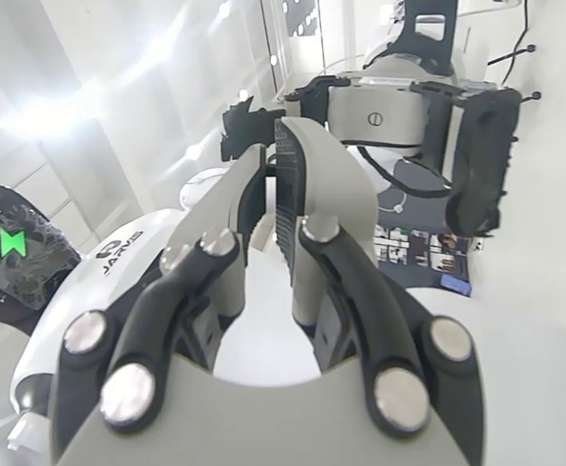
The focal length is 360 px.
Which is at less depth: the point at (300, 218) or the point at (547, 136)?
=> the point at (300, 218)
What's the z-distance of the point at (561, 358) from the camera? Round it.
=> around 16 in
Of the two, the point at (418, 328) and the point at (521, 278), which one is farther back?
=> the point at (521, 278)
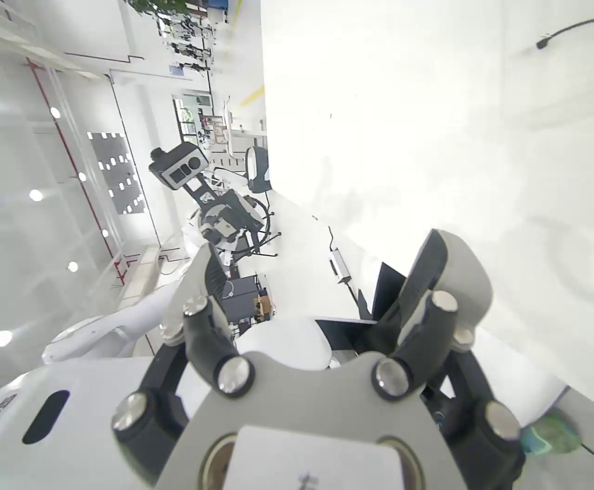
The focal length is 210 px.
Which is at less depth: the point at (282, 302) or the point at (154, 399)?
=> the point at (154, 399)
What's the z-distance of the point at (136, 278) from the camera? Round it.
=> around 212 in
Of the two, the point at (507, 338) and the point at (270, 118), which one is farther back?
=> the point at (270, 118)
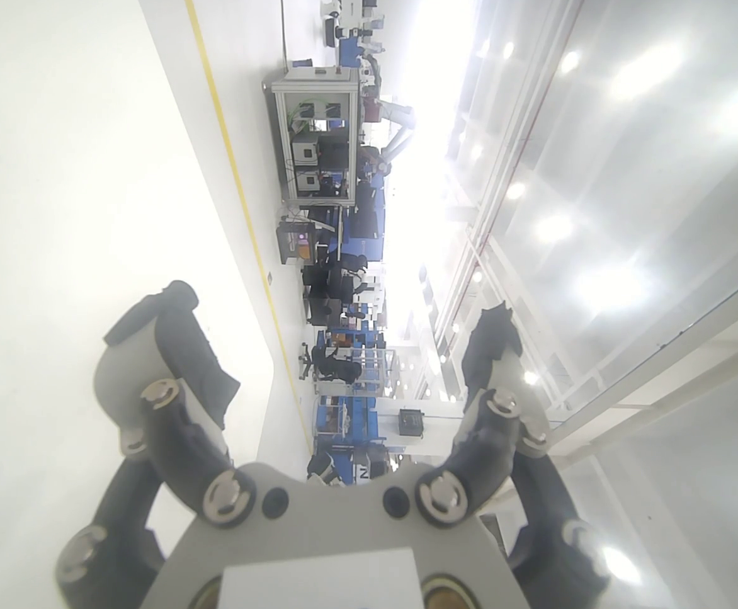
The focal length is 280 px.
Which is at less depth: the point at (194, 259) or the point at (607, 85)?
=> the point at (194, 259)
What's the z-distance of the point at (483, 244) from the camera? Round it.
=> around 250 in
Of the two, the point at (478, 125) and the point at (293, 242), which one is farther back?
=> the point at (478, 125)
